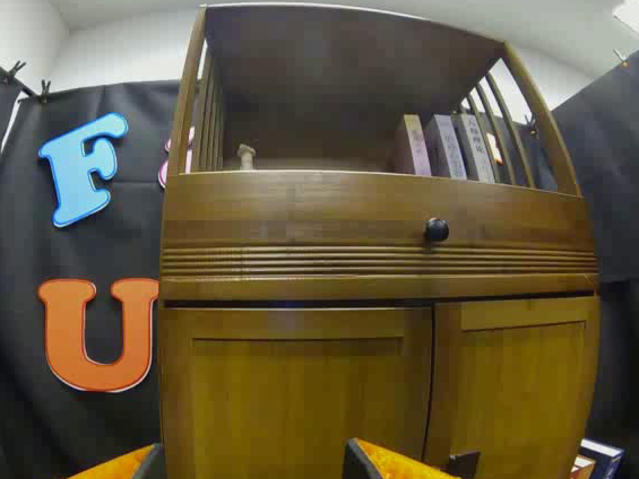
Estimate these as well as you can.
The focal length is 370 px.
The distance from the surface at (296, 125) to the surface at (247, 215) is 58 centimetres.
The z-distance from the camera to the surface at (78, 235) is 71 centimetres.
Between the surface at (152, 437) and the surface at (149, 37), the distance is 189 centimetres.
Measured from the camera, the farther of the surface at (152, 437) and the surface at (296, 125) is the surface at (296, 125).
